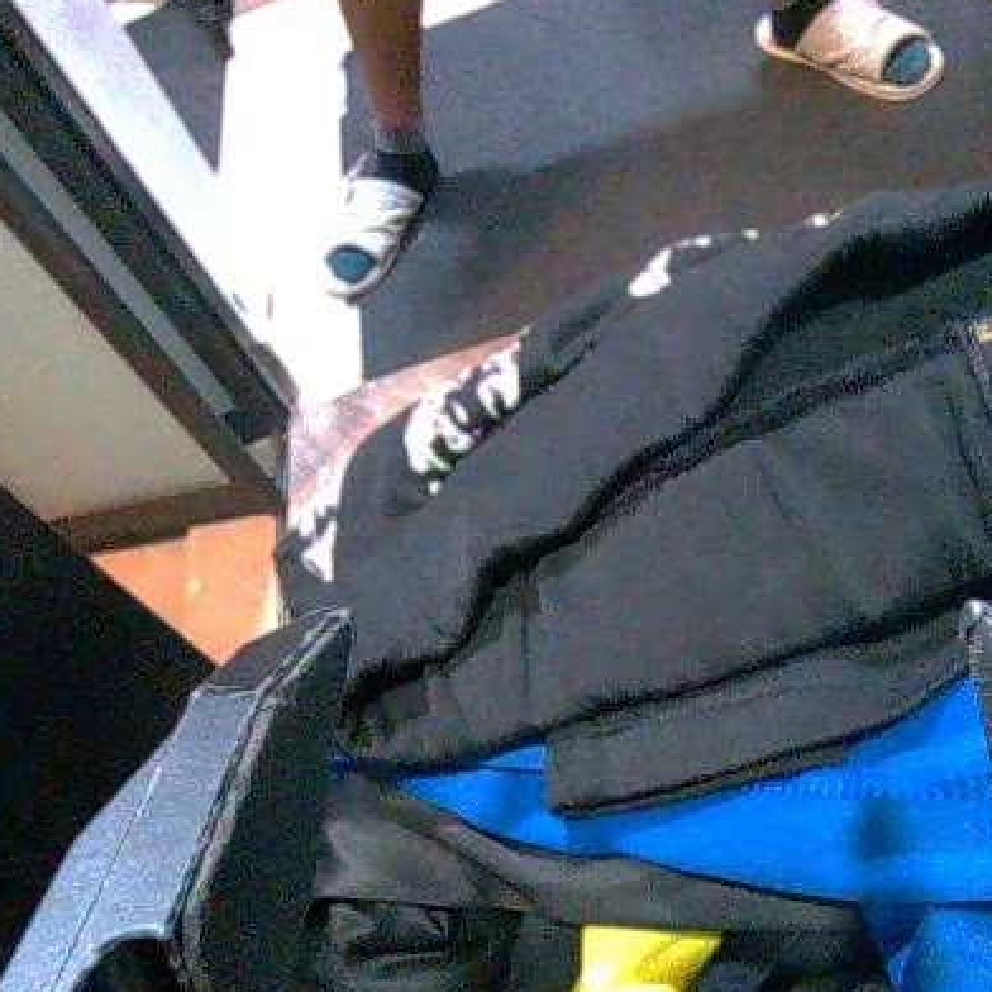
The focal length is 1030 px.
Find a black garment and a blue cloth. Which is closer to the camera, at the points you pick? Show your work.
Black garment: pixel (702, 568), depth ≈ 21.7 cm
Blue cloth: pixel (892, 831), depth ≈ 18.6 cm
Depths: 18.6 < 21.7
Closer: blue cloth
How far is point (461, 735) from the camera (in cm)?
23.2
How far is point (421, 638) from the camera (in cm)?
24.1
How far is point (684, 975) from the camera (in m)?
0.222
